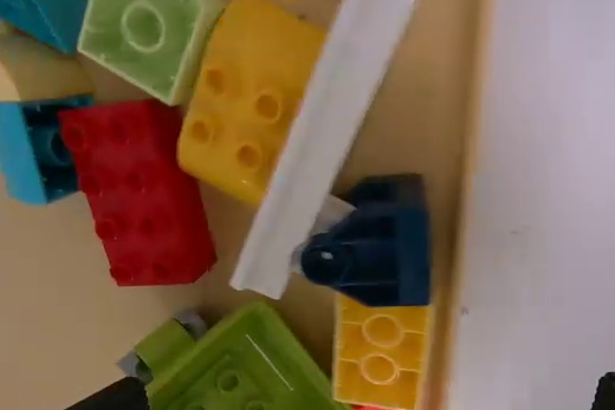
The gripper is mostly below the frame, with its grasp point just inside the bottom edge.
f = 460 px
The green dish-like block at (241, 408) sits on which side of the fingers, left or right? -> left
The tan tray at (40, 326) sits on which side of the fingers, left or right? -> left
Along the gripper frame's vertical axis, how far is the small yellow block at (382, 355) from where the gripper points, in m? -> down 0.035 m
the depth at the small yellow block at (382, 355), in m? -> about 0.159 m
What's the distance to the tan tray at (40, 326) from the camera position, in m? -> about 0.215 m
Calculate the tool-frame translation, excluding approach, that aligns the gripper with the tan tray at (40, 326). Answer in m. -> left 0.155 m, down 0.061 m
